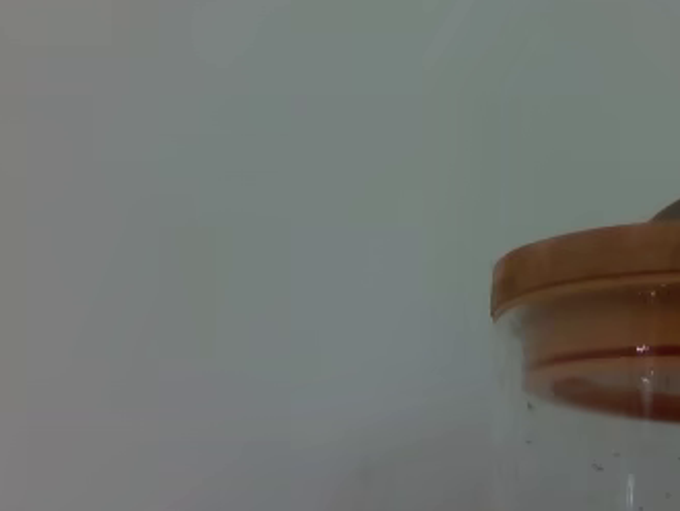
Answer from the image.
[request] Is the point at <608, 172> in front of the point at <520, 293>, as seen from the camera?
[A] Yes
[B] No
[reply] [B] No
[request] At what distance from the camera does the point at <219, 268> appear?
[A] 31.9 cm
[B] 45.3 cm
[C] 22.4 cm
[D] 64.5 cm
[reply] [B] 45.3 cm
[request] What distance is there between the point at <643, 207> and the point at <11, 128>?
[A] 14.5 cm
[B] 23.4 cm
[reply] [B] 23.4 cm
[request] Work out how far the point at <608, 172> is from the point at <235, 458>.
[A] 17.1 cm
[B] 7.8 cm
[reply] [A] 17.1 cm
[request] Measure the point at <219, 268> to the point at <155, 217>, straight line.
[A] 6.3 cm
[B] 13.4 cm
[C] 1.4 cm
[D] 3.0 cm
[reply] [D] 3.0 cm
[request] Estimate how far from the lens the point at <235, 458> is.
[A] 27.1 cm
[B] 43.9 cm
[C] 71.2 cm
[D] 115.5 cm
[reply] [B] 43.9 cm
